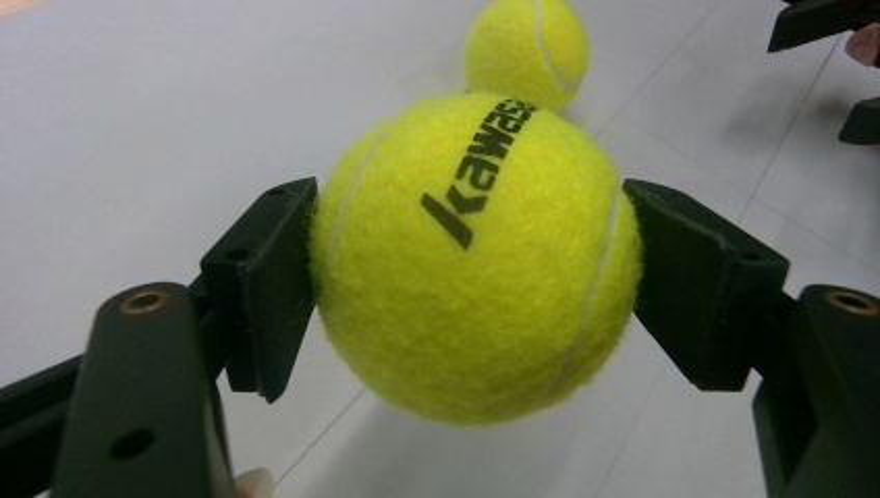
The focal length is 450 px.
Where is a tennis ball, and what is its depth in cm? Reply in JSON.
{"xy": [474, 245], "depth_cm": 7.8}
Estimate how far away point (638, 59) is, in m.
0.32
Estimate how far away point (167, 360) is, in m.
0.06
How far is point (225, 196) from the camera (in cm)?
21.1
